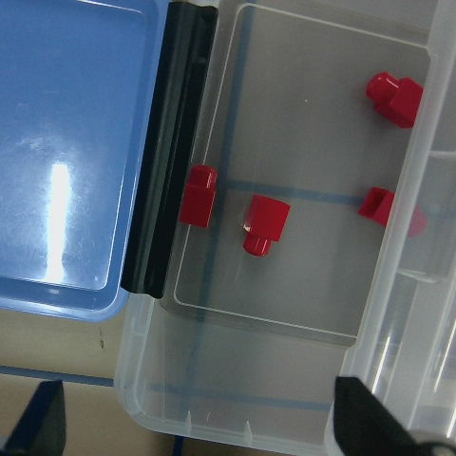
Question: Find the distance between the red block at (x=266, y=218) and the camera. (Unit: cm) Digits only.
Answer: 42.1

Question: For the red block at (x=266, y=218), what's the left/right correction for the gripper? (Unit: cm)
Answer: 8.7 right

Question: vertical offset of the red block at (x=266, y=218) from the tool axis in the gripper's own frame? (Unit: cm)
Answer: 4.0 up

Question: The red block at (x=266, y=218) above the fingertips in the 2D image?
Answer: yes

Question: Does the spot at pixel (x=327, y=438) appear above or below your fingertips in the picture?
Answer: below

